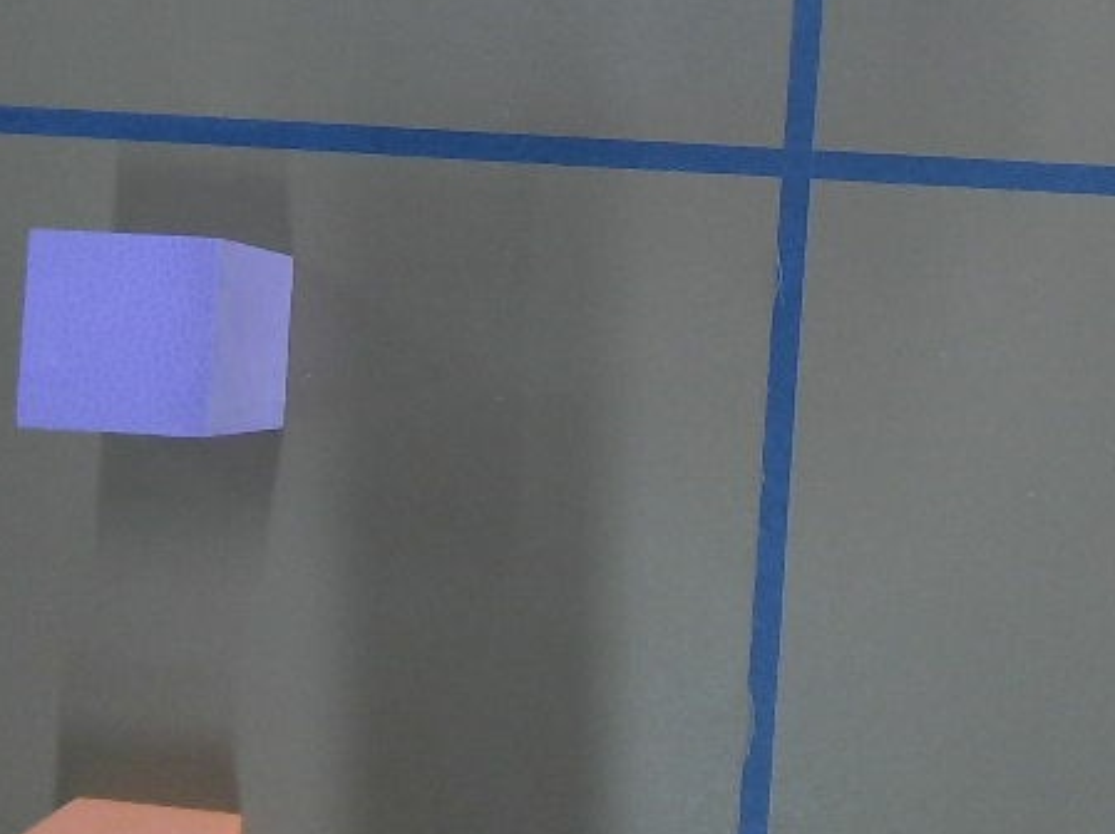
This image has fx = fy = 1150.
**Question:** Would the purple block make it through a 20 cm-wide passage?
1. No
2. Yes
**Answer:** 2

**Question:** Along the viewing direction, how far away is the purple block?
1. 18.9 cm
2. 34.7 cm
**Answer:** 2

